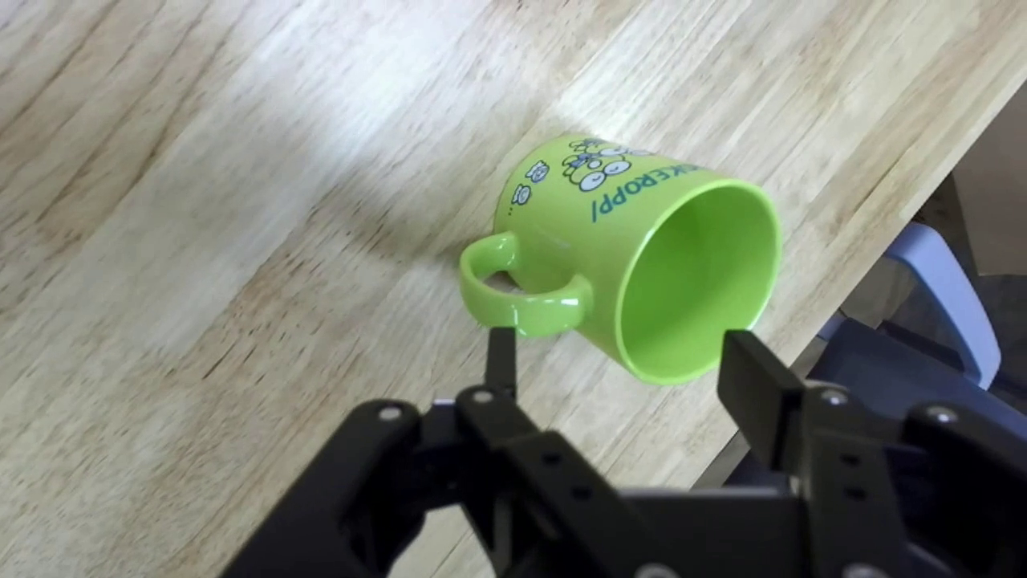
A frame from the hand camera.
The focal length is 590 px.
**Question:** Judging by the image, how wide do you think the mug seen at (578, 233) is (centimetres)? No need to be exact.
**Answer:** Roughly 8 cm.

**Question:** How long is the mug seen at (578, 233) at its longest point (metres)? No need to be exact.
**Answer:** I'd say 0.12 m.

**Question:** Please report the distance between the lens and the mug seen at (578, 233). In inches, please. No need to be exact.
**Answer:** About 9 in.

